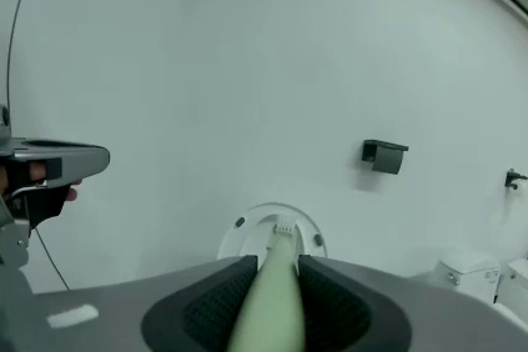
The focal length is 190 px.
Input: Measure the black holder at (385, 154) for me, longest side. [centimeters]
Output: 18.6cm
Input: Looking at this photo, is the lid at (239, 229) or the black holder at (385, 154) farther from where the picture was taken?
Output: The black holder
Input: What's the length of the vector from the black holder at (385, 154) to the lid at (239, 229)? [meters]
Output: 0.641m
